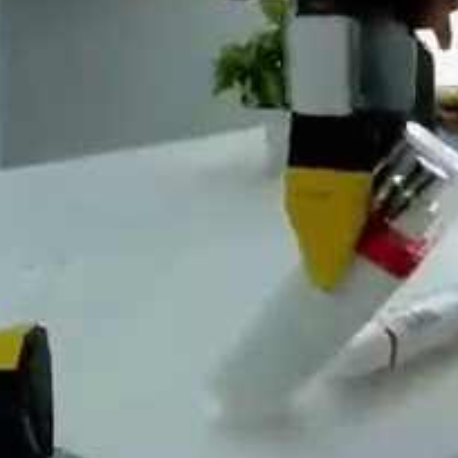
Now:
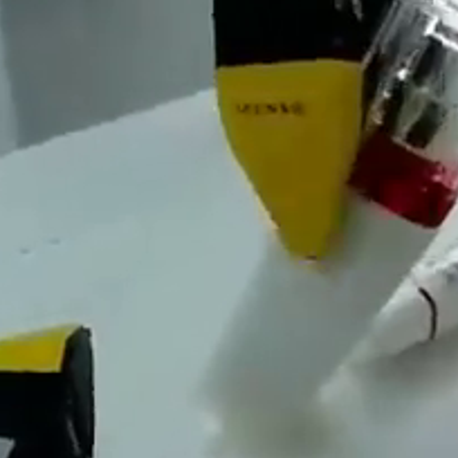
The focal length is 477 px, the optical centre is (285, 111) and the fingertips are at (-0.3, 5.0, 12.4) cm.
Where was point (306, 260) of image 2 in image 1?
[322, 292]
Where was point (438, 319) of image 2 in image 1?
[397, 353]
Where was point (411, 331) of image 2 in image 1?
[374, 359]
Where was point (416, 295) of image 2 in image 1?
[381, 332]
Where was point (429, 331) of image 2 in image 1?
[390, 360]
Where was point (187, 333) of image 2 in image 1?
[187, 344]
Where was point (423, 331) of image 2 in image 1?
[384, 360]
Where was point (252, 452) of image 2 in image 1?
[247, 433]
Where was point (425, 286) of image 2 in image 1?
[390, 326]
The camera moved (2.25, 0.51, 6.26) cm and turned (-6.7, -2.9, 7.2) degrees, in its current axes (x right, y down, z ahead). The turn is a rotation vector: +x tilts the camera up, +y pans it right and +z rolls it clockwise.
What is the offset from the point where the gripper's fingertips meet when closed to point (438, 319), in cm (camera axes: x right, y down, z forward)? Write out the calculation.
Same point in image 1: (397, 353)
Lens distortion: too large to triangulate
Depth by eye ≈ 19.9 cm
Right of the camera ≈ 7.1 cm
Down from the camera ≈ 9.7 cm
Offset = (right, down, depth) - fingertips = (7.1, 9.7, 19.9) - (-0.3, 5.0, 12.4) = (7.4, 4.7, 7.5) cm
Between the fingers? no
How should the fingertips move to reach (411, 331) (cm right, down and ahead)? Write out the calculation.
Same point in image 1: (374, 359)
Lens distortion: too large to triangulate
Depth by eye ≈ 19.3 cm
Right of the camera ≈ 5.7 cm
Down from the camera ≈ 9.9 cm
Offset = (right, down, depth) - fingertips = (5.7, 9.9, 19.3) - (-0.3, 5.0, 12.4) = (6.0, 4.9, 6.9) cm
Between the fingers? no
